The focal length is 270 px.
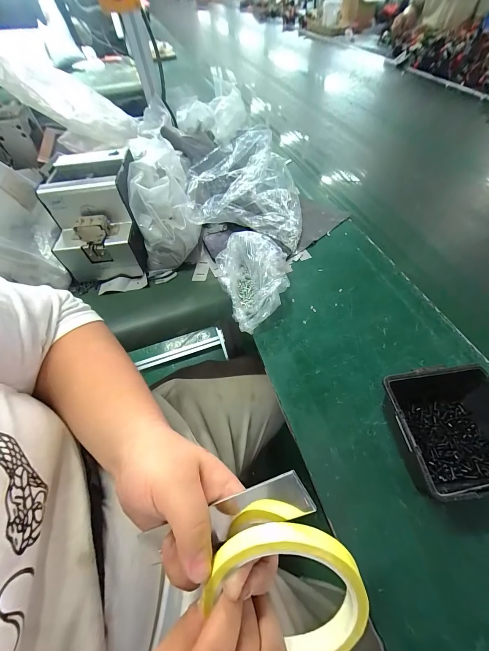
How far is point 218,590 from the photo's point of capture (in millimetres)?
160

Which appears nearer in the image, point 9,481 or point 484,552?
point 9,481

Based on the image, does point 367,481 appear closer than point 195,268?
Yes

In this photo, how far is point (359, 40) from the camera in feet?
5.56

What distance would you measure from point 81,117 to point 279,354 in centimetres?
58.1

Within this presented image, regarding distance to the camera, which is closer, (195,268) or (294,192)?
(195,268)

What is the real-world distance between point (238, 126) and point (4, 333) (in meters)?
0.86

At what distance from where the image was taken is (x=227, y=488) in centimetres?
18.8

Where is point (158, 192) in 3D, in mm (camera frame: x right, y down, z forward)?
(-136, -210, 424)

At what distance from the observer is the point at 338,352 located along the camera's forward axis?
0.39 metres

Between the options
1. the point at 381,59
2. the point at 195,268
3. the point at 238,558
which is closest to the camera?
the point at 238,558

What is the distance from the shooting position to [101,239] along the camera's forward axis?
43.7cm

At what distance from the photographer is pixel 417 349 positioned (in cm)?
38.2

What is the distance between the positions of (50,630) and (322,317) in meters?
0.41

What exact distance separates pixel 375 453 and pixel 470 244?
1164 mm

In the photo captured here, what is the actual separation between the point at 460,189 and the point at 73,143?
1243mm

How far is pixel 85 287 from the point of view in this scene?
489 millimetres

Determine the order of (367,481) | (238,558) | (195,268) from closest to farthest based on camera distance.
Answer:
(238,558) → (367,481) → (195,268)

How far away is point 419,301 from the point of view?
0.43 m

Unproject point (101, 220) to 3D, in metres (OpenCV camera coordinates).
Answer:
(-0.227, -0.168, 0.430)

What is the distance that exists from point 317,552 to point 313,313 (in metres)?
0.33

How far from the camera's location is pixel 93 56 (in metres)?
1.73

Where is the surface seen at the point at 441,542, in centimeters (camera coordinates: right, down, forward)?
(19.3, 21.3, 26.4)
